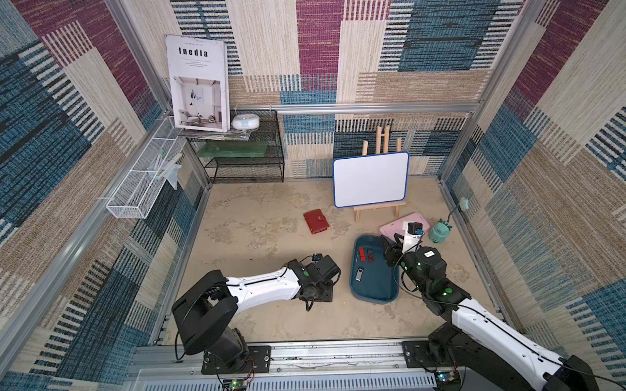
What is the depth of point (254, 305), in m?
0.507
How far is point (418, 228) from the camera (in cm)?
67.6
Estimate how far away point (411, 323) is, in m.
0.815
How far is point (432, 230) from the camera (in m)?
0.983
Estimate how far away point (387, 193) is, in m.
1.018
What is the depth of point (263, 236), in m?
1.027
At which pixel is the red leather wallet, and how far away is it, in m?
(318, 224), 1.058 m
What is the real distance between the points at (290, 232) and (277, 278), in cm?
49.4
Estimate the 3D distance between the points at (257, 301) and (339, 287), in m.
0.438
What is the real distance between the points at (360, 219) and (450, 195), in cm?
50.3
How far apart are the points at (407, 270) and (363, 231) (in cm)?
36.6
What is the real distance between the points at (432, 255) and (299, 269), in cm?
33.0
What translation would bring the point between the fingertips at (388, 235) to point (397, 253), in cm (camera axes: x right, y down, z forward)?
-0.2, 3.7, -10.1
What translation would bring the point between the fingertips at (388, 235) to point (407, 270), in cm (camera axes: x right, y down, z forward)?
1.7, 8.1, -12.5
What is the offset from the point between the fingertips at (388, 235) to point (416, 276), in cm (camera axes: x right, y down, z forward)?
2.9, 8.9, -15.2
